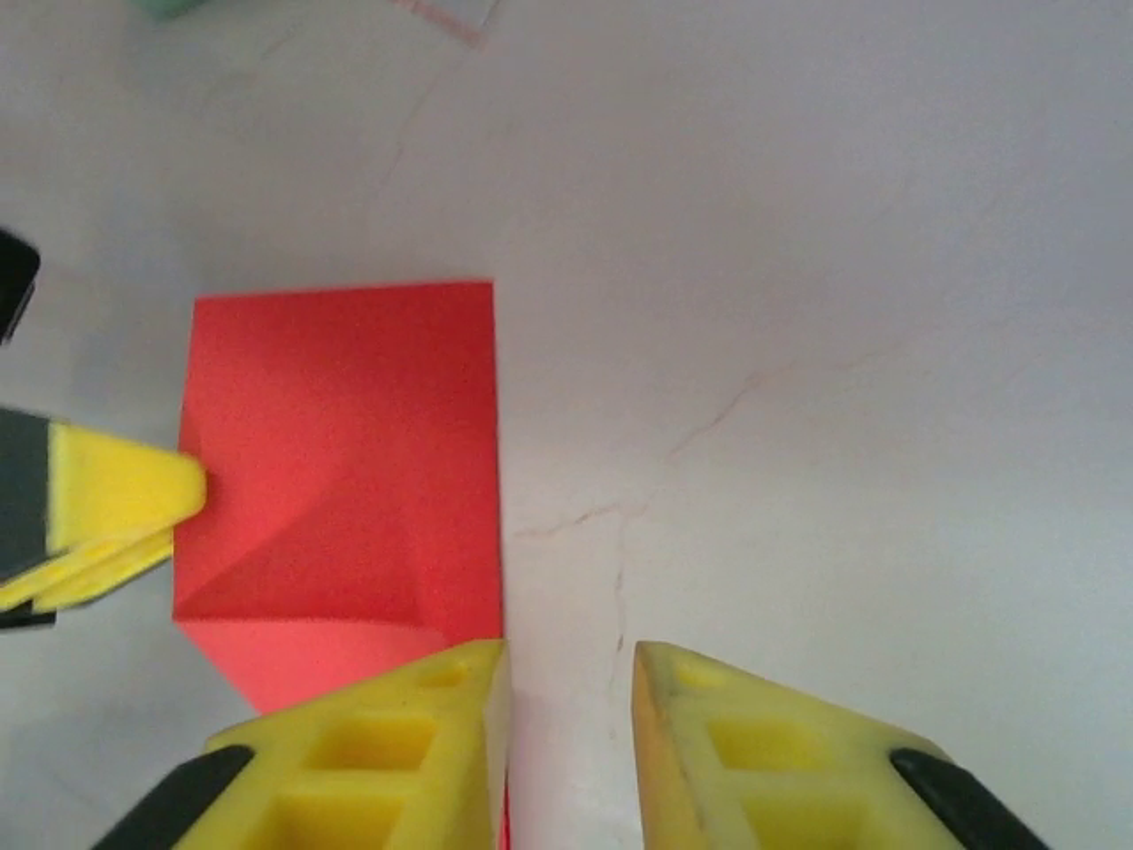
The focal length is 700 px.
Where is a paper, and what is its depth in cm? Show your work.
Location: (337, 558)
Endpoints: (207, 502), (496, 493)
Size in pixels = sqrt((496 - 207)^2 + (502 - 493)^2) = 289 px
Actual size ≈ 9.0 cm
Distance = focal length * actual size / size in pixels = 700 * 9.0 / 289 = 21.8 cm
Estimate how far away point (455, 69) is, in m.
0.244
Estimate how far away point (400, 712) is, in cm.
7.1
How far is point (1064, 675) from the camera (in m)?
0.130
